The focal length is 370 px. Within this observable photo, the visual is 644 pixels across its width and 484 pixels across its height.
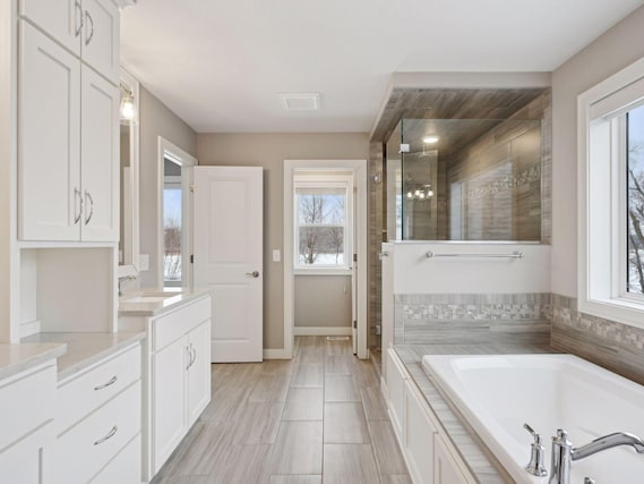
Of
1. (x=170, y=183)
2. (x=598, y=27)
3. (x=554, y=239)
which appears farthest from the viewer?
(x=170, y=183)

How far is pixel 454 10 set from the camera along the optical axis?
73.7 inches

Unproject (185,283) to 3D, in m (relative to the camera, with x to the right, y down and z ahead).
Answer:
(-1.41, 0.43, 3.76)

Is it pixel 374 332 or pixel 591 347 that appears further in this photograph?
pixel 374 332

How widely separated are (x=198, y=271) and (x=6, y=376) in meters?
2.78

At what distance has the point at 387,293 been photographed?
2824 mm

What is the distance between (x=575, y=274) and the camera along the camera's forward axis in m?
2.33

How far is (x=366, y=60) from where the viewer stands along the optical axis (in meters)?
2.38

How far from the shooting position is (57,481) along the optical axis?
1160 millimetres

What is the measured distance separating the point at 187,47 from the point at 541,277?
276cm

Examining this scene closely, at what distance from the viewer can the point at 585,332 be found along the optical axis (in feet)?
7.25

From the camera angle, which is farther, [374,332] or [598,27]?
[374,332]

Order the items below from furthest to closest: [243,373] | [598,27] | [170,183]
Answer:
[170,183]
[243,373]
[598,27]

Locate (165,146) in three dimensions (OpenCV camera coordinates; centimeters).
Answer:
(-132, -80, 308)

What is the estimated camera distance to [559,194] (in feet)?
8.08

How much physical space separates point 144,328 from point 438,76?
8.03 ft

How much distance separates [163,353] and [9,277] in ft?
2.86

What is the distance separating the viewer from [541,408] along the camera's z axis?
1.99 m

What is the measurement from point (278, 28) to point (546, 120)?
1.93 m

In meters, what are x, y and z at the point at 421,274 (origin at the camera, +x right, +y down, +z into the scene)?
(0.70, 0.23, 2.59)

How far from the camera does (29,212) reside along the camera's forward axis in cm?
126

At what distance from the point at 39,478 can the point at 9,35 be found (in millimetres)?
1380
